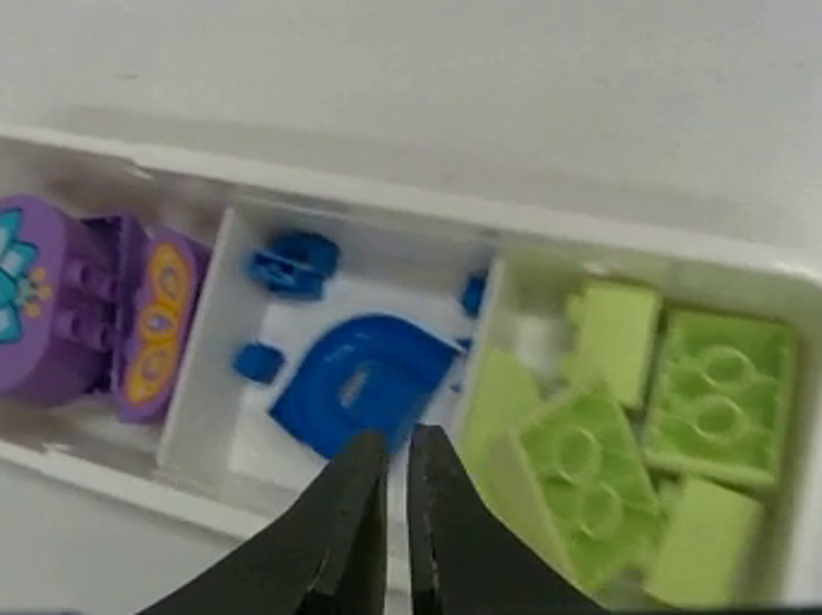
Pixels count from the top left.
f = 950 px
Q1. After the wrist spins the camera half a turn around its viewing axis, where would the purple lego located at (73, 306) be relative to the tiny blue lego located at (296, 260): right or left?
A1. right

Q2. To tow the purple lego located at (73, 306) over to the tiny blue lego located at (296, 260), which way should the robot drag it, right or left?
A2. right

